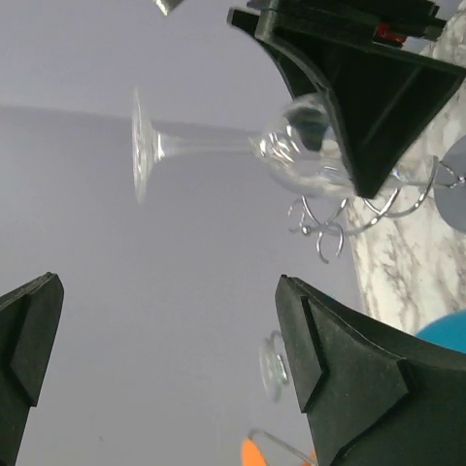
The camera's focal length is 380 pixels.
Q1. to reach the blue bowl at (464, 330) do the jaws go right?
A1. yes

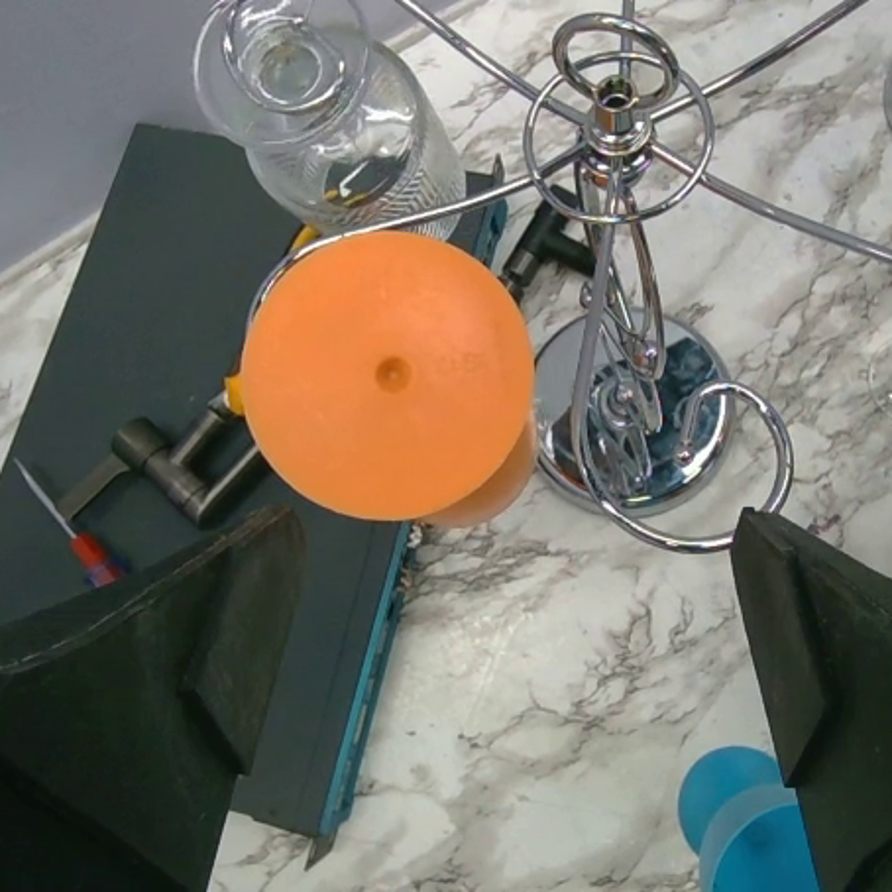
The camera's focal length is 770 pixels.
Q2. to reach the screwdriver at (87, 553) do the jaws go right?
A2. no

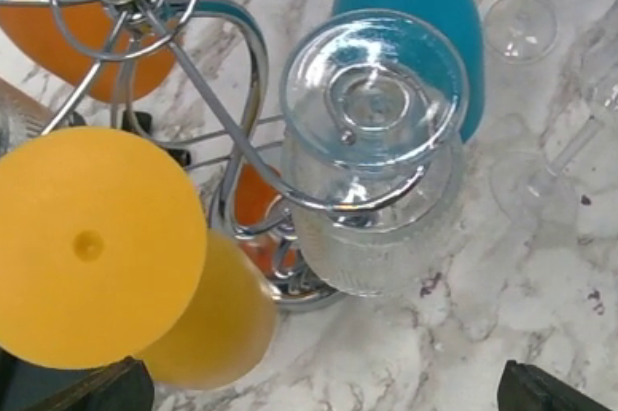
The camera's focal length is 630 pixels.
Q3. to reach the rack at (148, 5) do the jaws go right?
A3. no

